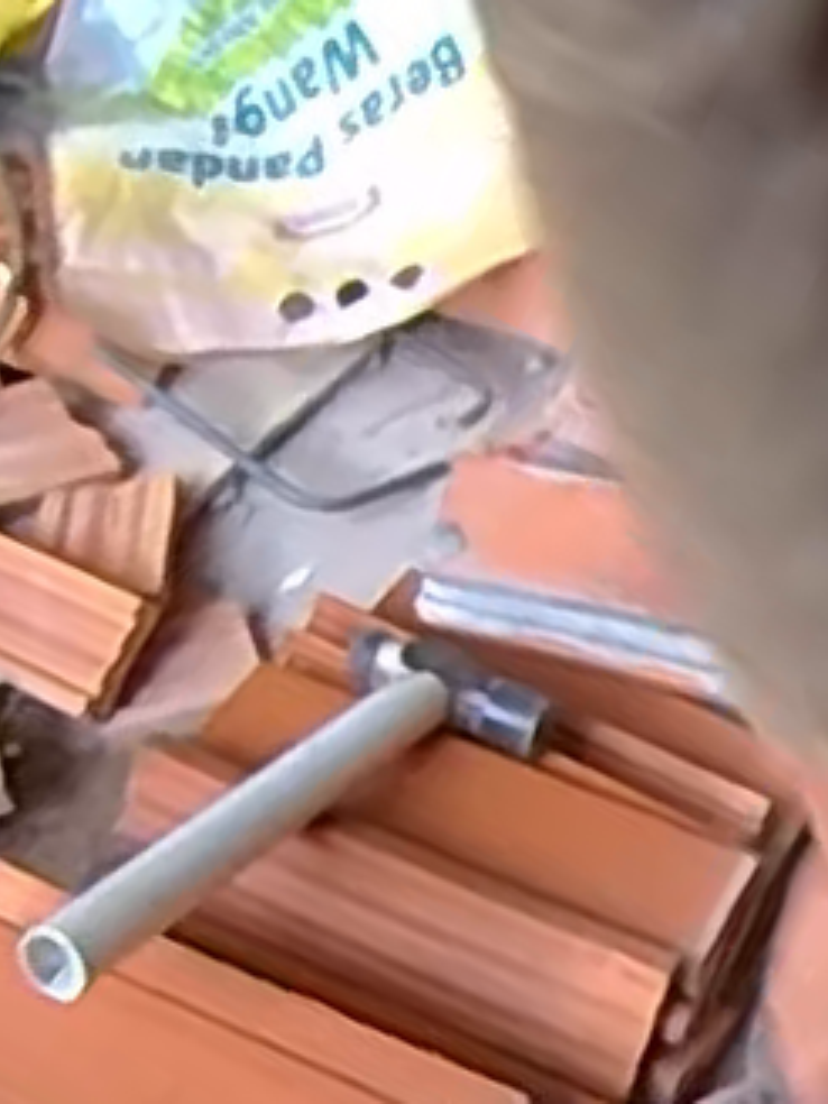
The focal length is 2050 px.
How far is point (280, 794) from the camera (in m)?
0.747
